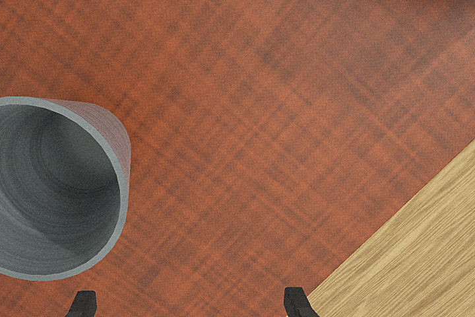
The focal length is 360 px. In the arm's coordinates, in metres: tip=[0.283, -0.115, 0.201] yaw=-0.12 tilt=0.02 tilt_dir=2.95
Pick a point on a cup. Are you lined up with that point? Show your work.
Cup: at (33, 185)
Spot straight below the gripper: (193, 189)
Offset right in the image ≈ -0.089 m
Offset up in the image ≈ 0.010 m
Image right, in the arm's axes = (cos(yaw), sin(yaw)) = (cos(-0.12), sin(-0.12)) = (0.993, -0.120)
Image up, in the arm's axes = (-sin(yaw), cos(yaw)) = (0.120, 0.993)
Move = offset right · image right + offset up · image up = -0.089 · (0.993, -0.120) + 0.010 · (0.120, 0.993) = (-0.087, 0.021) m
New position = tip + move = (0.283, -0.115) + (-0.087, 0.021) = (0.196, -0.094) m
Length of the move = √((-0.087)² + 0.021²) = 0.089 m
Lined up (within 0.02 m)? 0.089 ≥ 0.02, so no
